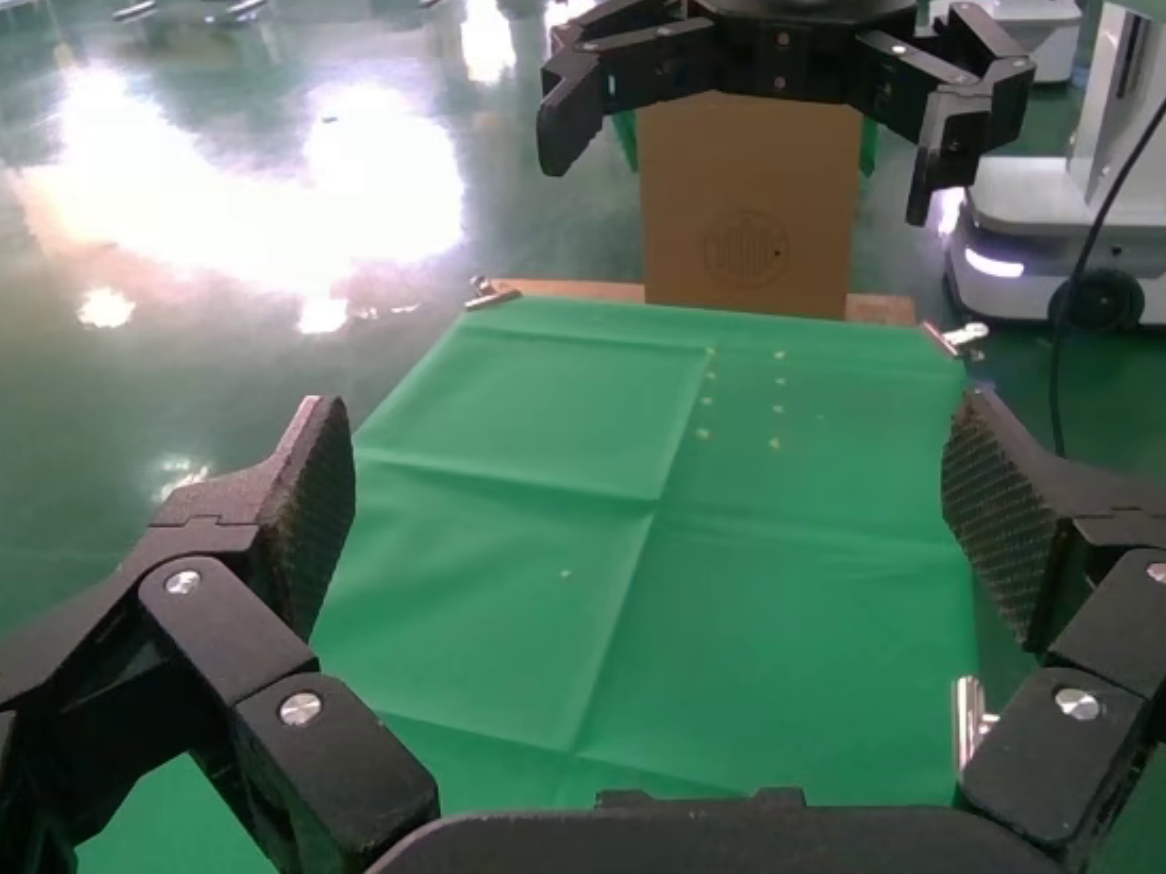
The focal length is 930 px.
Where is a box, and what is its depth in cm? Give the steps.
Position in the image: (752, 177)
Edge pixels: (640, 194), (854, 213)
Span in the image = √((854 - 640)² + (213 - 194)²) = 215 px
Real span ≈ 39.1 cm
Depth = focal length × real span / span in the image = 930 × 39.1 / 215 = 169.1 cm
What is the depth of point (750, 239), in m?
1.744
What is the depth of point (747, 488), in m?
0.848
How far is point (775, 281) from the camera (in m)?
1.784
